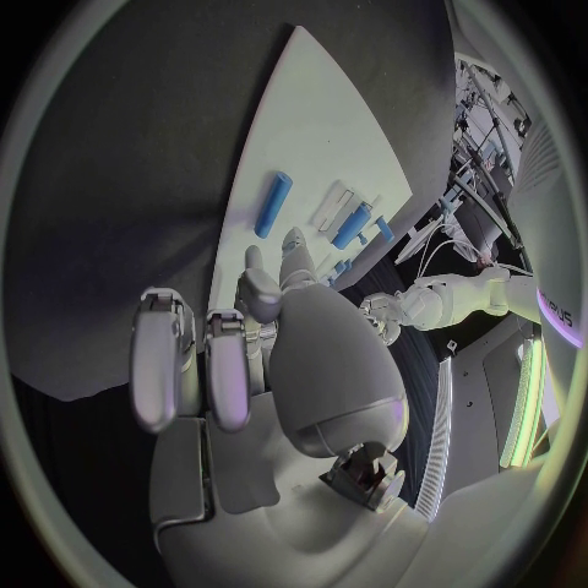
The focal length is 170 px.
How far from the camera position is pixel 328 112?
0.305 ft

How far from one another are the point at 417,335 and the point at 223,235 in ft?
9.031

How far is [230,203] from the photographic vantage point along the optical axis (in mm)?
119

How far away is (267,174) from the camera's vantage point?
115 mm

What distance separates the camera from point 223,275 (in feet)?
0.604

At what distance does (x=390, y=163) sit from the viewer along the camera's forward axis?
0.175 metres

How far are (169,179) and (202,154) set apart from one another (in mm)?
25

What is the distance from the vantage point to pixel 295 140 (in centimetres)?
10.3

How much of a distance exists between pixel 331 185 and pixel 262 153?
91mm

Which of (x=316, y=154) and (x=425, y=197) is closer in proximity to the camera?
(x=316, y=154)

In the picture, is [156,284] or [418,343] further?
[418,343]

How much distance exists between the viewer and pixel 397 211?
12.98 inches

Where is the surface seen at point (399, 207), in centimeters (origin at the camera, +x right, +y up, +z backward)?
(26.3, 16.4, -32.2)

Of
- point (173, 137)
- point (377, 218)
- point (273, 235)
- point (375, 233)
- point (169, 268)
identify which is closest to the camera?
point (173, 137)

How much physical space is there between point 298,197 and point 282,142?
0.186 ft

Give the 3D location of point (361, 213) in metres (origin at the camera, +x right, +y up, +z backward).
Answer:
(0.091, 0.081, -0.188)

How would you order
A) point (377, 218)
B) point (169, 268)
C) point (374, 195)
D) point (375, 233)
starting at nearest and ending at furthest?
point (169, 268), point (374, 195), point (377, 218), point (375, 233)

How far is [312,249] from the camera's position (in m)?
0.259

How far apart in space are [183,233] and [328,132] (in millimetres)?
136

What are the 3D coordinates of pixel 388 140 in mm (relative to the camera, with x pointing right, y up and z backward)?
(117, 144, -141)

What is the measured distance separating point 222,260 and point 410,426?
201.2cm

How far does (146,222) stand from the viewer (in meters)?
0.086

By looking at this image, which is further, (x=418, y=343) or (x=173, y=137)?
(x=418, y=343)
